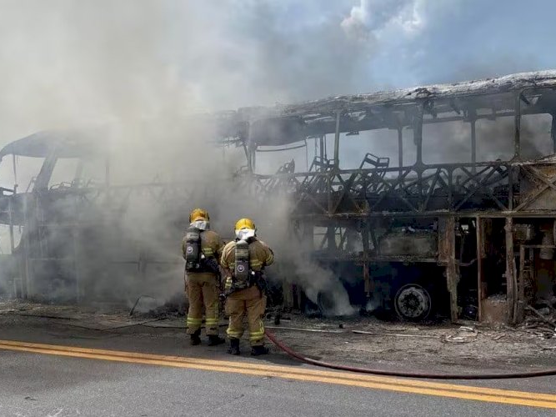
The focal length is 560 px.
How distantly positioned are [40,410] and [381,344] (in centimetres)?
436

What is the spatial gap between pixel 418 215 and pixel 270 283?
339cm

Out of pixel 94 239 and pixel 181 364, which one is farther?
pixel 94 239

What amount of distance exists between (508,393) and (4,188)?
14.2m

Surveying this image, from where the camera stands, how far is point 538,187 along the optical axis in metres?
8.87

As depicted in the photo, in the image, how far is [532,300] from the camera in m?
8.98

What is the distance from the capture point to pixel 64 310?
492 inches

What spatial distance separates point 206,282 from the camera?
302 inches

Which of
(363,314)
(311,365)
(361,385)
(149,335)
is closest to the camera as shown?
(361,385)

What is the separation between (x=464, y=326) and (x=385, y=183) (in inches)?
115

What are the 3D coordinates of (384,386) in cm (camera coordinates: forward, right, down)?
(499, 96, 160)

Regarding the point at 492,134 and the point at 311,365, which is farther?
the point at 492,134

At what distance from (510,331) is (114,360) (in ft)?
19.1

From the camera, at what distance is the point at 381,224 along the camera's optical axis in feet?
34.6

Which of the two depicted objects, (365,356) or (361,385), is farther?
(365,356)

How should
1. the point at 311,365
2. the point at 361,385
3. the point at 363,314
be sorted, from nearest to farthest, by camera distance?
1. the point at 361,385
2. the point at 311,365
3. the point at 363,314

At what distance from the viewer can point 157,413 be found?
4.44m

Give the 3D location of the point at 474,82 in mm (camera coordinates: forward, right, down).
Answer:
(9459, 3365, -2160)

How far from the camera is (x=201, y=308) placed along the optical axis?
7.77 meters

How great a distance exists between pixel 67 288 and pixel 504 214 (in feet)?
34.9

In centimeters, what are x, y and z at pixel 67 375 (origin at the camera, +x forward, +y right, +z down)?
(583, -219, 174)

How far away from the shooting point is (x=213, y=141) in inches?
495

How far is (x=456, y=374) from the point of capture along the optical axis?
17.6ft
